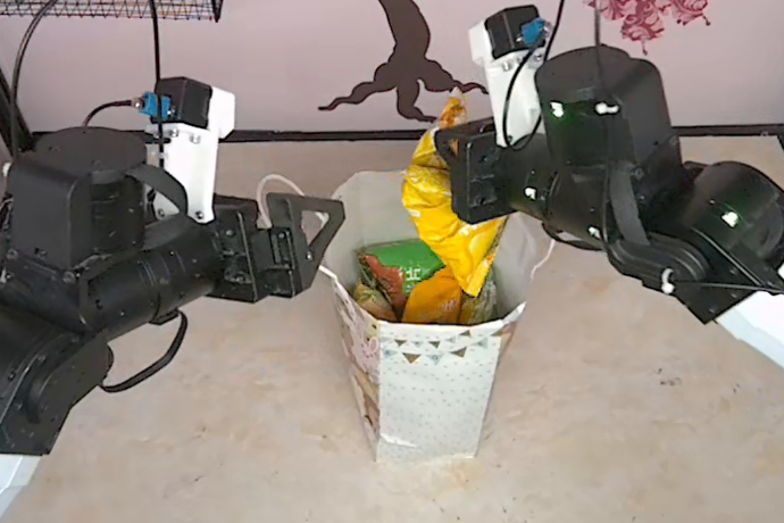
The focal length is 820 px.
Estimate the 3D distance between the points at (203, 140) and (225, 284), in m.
0.10
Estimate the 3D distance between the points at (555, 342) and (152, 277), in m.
0.64
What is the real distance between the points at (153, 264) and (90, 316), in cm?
6.1
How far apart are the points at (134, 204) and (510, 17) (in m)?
0.28
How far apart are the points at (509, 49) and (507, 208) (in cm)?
11.7
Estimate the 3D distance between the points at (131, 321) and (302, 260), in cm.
11.5
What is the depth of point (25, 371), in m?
0.40
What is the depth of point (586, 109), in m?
0.47
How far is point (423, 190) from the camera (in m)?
0.62
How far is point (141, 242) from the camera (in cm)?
46.9
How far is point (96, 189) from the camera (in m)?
0.43
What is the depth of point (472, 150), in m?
0.57
